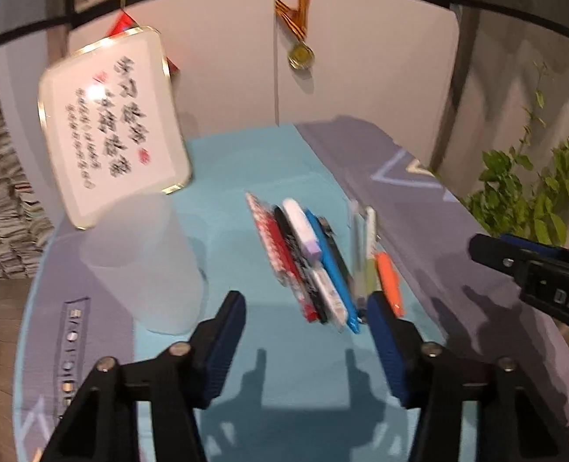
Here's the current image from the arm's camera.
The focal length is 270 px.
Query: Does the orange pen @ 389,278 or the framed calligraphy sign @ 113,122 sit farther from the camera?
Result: the framed calligraphy sign
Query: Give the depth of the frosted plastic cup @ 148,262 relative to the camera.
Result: 14.3 centimetres
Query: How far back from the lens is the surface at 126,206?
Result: 17.9 centimetres
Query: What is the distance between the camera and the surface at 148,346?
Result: 19.3 centimetres
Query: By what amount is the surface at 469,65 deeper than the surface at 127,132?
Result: 28.8 centimetres
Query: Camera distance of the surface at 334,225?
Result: 28.8 centimetres
